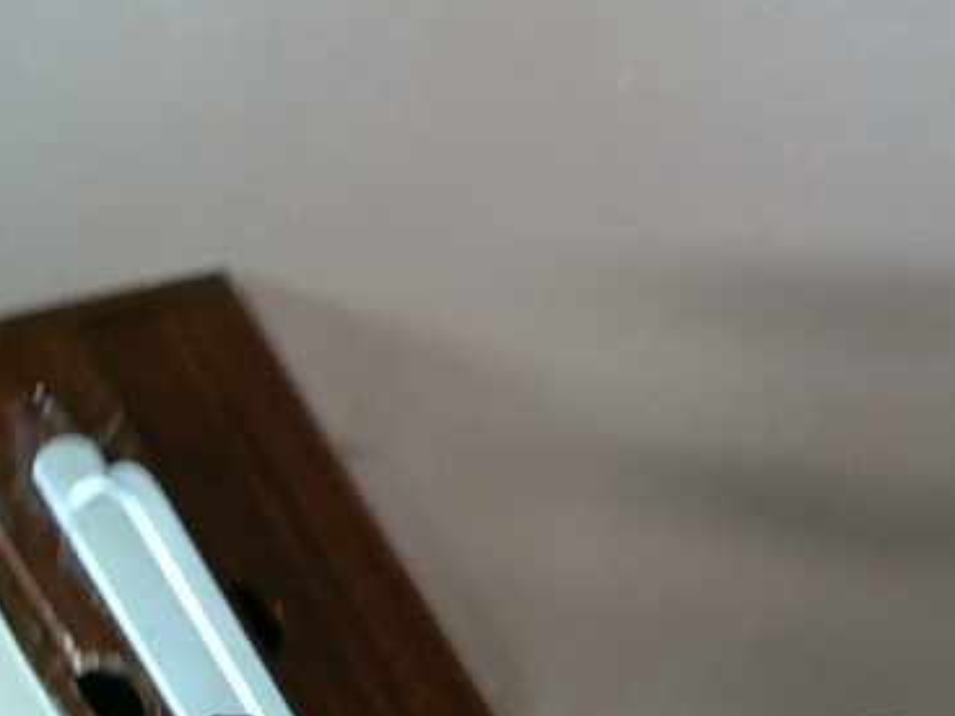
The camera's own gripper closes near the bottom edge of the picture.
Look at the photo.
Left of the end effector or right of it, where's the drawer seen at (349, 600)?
left
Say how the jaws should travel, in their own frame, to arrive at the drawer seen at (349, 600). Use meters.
left 0.132 / down 0.132 / forward 0.351
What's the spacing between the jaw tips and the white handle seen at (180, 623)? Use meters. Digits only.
0.320
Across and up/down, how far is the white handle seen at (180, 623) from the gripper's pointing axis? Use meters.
left 0.175 / down 0.100
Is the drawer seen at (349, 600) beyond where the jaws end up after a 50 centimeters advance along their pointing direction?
no
